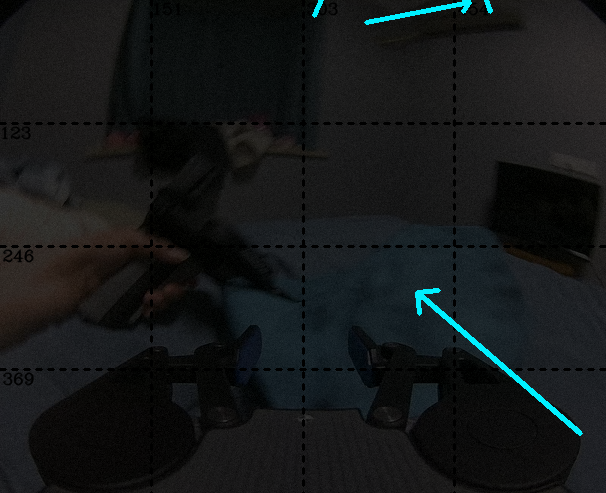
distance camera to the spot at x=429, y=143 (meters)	2.08
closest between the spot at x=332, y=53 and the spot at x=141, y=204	spot at x=141, y=204
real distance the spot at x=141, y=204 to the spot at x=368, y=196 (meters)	2.00
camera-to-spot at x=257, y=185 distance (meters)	2.11
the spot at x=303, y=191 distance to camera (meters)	2.31
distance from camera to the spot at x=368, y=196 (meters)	2.64
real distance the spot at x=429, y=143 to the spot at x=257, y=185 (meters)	1.49
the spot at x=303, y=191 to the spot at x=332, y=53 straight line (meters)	1.29
